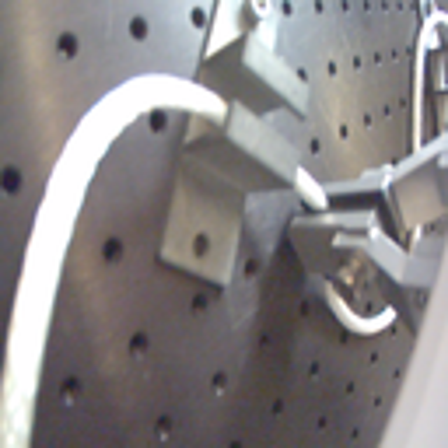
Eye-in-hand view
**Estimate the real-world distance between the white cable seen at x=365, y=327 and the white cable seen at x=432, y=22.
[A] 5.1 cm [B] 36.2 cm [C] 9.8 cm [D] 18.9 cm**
D

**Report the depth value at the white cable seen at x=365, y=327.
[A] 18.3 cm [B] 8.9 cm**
A

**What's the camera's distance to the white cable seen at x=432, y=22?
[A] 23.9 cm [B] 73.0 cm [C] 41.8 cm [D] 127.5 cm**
A

